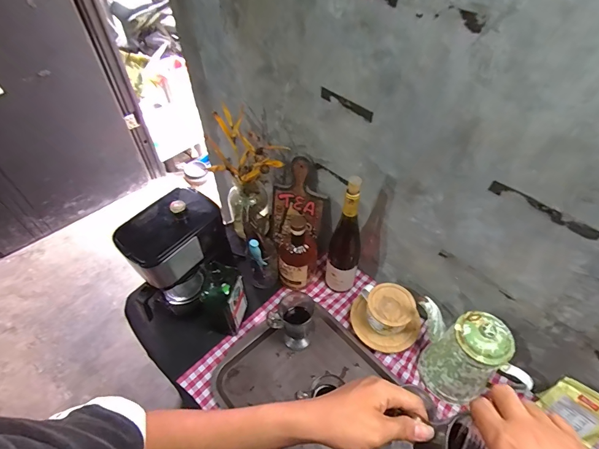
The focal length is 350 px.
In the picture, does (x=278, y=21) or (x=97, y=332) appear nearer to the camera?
(x=278, y=21)

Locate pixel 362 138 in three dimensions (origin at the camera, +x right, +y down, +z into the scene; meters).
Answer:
(0.117, -0.159, 0.642)

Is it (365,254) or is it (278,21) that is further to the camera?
(365,254)

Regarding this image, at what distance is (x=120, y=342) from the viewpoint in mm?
1411

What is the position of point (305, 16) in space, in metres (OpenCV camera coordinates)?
(0.011, -0.350, 0.582)

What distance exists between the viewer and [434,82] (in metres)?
0.492

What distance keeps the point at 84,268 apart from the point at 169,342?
0.976 meters

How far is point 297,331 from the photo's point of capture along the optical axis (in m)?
0.705

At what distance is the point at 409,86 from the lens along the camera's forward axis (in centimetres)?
52.1

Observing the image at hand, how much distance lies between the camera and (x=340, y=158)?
72.8 centimetres

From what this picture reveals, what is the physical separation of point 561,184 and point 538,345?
1.100ft

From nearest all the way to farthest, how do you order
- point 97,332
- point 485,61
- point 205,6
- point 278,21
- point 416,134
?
point 485,61, point 416,134, point 278,21, point 205,6, point 97,332

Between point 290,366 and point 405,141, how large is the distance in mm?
518

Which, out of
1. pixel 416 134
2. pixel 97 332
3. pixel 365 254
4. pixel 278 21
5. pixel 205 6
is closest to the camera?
pixel 416 134

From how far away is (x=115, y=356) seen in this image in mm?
1334

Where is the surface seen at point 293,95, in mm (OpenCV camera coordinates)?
(-12, -265, 714)

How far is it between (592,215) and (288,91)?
1.799 feet

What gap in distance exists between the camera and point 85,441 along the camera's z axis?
284 millimetres

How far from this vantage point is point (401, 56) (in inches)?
19.69

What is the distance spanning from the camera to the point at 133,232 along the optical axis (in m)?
0.650

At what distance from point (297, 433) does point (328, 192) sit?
56.4 centimetres

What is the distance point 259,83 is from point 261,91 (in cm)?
2.2

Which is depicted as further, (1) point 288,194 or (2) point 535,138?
(1) point 288,194
